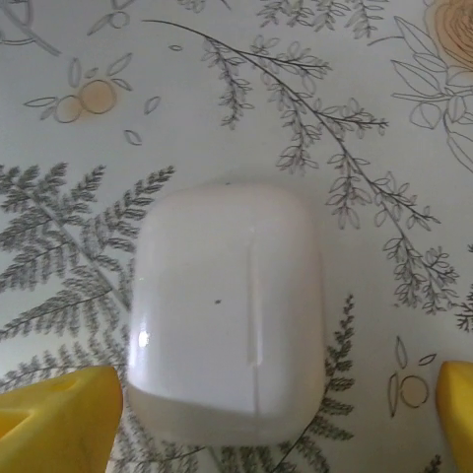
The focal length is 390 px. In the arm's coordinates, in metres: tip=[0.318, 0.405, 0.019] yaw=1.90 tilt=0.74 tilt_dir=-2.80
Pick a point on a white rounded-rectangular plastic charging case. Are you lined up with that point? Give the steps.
White rounded-rectangular plastic charging case: pixel (228, 310)
Going straight down, the gripper lands at: (279, 382)
Gap right in the image ~ -0.012 m
Gap up in the image ~ 0.017 m
Image right, in the arm's axes = (cos(yaw), sin(yaw)) = (cos(1.90), sin(1.90)) = (-0.323, 0.946)
Image up, in the arm's axes = (-sin(yaw), cos(yaw)) = (-0.946, -0.323)
Move = gap right * image right + gap up * image up = -0.012 * (-0.323, 0.946) + 0.017 * (-0.946, -0.323) = (-0.012, -0.017) m
Target = tip + move = (0.318, 0.405) + (-0.012, -0.017) = (0.306, 0.388) m
Distance to move = sqrt((-0.012)**2 + (-0.017)**2) = 0.021 m
Lined up (within 0.02 m)? 0.021 >= 0.02, so no
